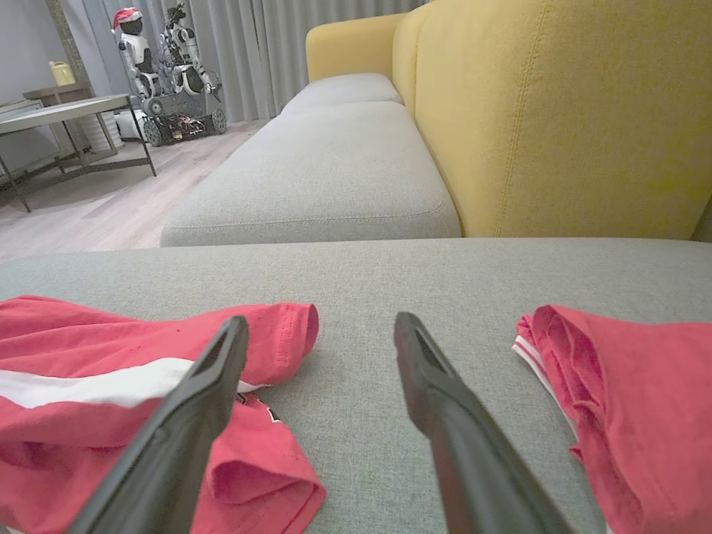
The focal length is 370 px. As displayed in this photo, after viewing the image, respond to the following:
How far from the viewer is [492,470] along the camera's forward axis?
0.205ft

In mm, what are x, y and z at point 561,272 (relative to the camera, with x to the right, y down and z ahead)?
(195, 6, 371)

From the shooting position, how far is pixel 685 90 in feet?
1.544

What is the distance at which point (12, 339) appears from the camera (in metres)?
0.241

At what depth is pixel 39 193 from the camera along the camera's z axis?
2.167 m

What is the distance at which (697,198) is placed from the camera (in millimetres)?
544

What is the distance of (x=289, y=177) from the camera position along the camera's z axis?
73.4 cm

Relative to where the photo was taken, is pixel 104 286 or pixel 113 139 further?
pixel 113 139

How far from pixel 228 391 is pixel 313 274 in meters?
0.305

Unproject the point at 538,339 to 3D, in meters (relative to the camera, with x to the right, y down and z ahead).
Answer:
(0.122, 0.049, 0.256)

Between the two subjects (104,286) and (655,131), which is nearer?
(104,286)

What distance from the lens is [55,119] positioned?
1760 millimetres

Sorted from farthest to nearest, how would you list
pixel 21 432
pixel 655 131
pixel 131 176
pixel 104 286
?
pixel 131 176 > pixel 655 131 > pixel 104 286 > pixel 21 432

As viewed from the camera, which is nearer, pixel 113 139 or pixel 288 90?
pixel 113 139

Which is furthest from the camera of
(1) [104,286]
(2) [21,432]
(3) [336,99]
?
(3) [336,99]

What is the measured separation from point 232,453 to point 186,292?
23.4 cm

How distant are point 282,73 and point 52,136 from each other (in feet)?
6.710

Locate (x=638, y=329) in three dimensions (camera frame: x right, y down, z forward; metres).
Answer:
(0.182, 0.041, 0.248)

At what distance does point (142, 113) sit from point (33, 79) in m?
0.802

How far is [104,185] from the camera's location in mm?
2156

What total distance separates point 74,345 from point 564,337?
0.348 metres

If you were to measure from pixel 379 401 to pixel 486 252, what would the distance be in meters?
0.240

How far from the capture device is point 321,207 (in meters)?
0.645
